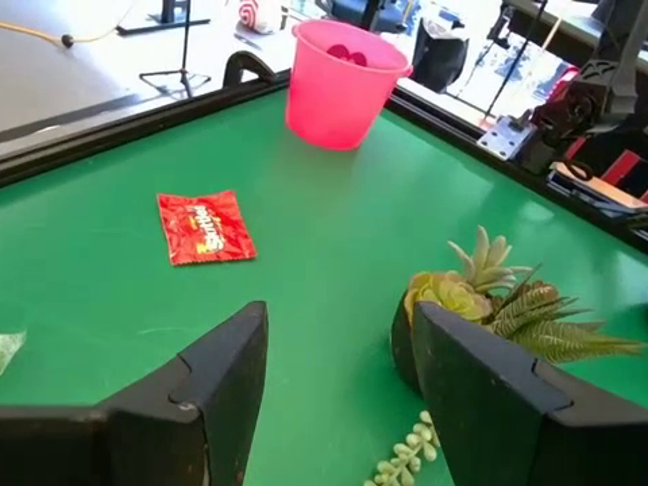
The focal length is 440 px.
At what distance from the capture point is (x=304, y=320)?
0.356 meters

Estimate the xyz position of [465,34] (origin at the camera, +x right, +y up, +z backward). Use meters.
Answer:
(0.898, 1.341, -2.890)

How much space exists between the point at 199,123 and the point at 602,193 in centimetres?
58.9

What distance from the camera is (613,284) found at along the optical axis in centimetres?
54.1

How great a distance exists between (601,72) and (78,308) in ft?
2.088

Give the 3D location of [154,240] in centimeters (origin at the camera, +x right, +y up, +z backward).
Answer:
(-14.6, 0.2, -36.5)

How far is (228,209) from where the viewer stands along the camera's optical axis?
1.361 ft

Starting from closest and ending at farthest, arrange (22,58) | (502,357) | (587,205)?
(502,357) < (587,205) < (22,58)

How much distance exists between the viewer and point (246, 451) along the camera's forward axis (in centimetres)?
8.5

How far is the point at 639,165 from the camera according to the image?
0.966m

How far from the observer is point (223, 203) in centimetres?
42.1

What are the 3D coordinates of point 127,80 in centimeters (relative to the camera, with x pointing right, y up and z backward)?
(-101.1, 83.7, -216.6)

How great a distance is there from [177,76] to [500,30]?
179.8 centimetres

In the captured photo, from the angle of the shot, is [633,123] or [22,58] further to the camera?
[22,58]

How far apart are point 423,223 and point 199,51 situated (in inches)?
100.59

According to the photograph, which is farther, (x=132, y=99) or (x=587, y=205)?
(x=132, y=99)

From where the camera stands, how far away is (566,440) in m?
0.053

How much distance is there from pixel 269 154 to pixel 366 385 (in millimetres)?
299

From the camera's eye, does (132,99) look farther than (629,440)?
Yes

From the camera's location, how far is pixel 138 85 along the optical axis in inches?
84.86

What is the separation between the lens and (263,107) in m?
0.595

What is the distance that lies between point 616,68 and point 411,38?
115.00 inches

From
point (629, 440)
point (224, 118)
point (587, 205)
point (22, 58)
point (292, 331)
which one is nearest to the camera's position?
point (629, 440)
